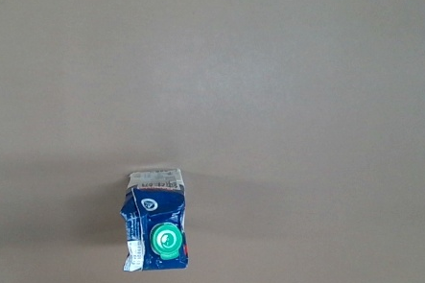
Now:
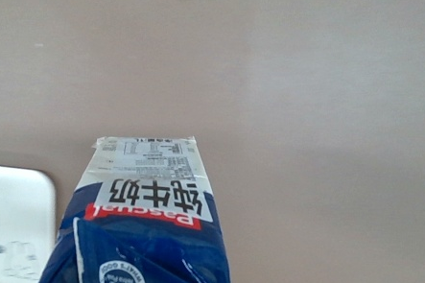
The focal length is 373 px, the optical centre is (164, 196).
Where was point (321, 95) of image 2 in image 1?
[128, 85]
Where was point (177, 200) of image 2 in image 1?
moved
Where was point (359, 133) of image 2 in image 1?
[163, 116]
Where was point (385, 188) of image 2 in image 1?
[191, 161]
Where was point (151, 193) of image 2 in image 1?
moved
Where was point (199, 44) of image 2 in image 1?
[15, 44]
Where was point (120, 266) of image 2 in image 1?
moved
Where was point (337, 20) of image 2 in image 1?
[131, 20]
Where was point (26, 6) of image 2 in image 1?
out of view
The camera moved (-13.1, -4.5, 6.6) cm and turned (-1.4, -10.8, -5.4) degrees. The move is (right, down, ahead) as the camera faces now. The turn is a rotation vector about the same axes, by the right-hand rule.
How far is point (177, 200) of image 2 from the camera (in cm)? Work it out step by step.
Match in image 1: it moved, so can't triangulate
Depth by eye: about 16.1 cm
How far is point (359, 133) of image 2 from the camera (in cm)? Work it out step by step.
Match in image 1: (163, 116)
Lens distortion: small
Without the rotation = (163, 116) rotated by (1.4, 10.8, 5.4) degrees = (242, 108)
Disparity in x = 242 - 359 = -117 px
Pixels from centre = 242 - 164 = 78 px
Depth = (focal length * move right - pixels from centre * move ahead) / disparity = (373 * (-13.1) - 78 * 6.6) / (-117) = (-4886.3 - 514.8) / (-117) = -5401.1 / (-117) = 46.2 cm
